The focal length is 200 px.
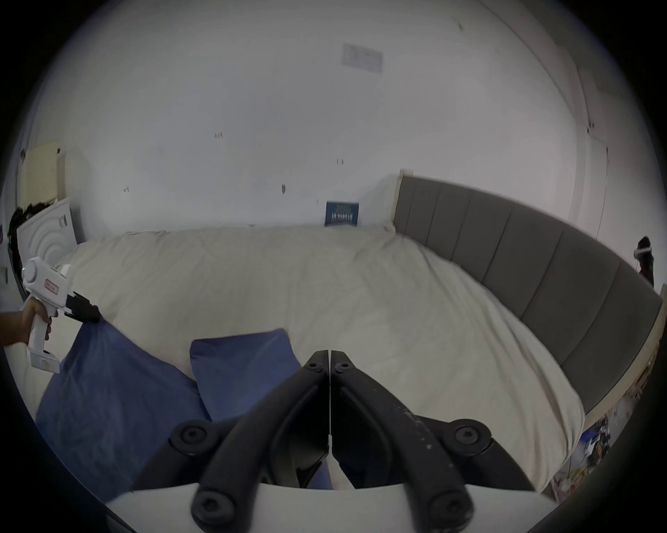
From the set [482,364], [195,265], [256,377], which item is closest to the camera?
[256,377]

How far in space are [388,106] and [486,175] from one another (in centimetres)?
92.5

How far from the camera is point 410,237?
32.74 inches

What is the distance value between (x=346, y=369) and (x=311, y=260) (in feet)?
1.71

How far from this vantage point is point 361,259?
620 mm

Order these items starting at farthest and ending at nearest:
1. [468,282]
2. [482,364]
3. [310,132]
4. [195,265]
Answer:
[310,132] > [195,265] > [468,282] > [482,364]

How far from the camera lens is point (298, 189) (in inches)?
36.61

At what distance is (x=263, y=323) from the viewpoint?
35.3 cm

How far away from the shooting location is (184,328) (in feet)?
0.99

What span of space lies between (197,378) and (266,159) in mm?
923

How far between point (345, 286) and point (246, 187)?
0.74 meters

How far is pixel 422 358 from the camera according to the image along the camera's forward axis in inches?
11.82

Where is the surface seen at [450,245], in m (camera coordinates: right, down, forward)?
(0.395, -0.072, 0.593)

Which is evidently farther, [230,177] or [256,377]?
[230,177]

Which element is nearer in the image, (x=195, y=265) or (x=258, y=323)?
(x=258, y=323)

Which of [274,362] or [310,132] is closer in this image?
[274,362]

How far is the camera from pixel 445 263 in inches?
22.54

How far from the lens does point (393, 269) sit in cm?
57.6

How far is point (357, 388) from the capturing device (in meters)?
0.07

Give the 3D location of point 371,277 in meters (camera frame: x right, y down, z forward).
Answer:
(0.103, 0.029, 0.528)

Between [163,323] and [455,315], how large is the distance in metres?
0.64

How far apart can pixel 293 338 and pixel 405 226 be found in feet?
2.46

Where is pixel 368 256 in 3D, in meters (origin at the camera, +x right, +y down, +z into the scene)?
(0.114, -0.035, 0.645)
